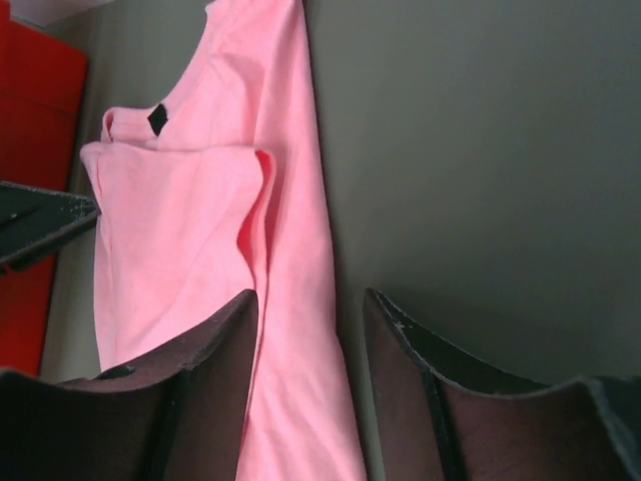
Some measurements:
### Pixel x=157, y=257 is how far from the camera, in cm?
24 cm

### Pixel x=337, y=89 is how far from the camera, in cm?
17 cm

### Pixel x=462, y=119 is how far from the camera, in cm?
13 cm

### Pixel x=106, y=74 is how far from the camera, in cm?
34 cm

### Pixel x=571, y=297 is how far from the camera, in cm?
11 cm

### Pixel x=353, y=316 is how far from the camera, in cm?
15 cm

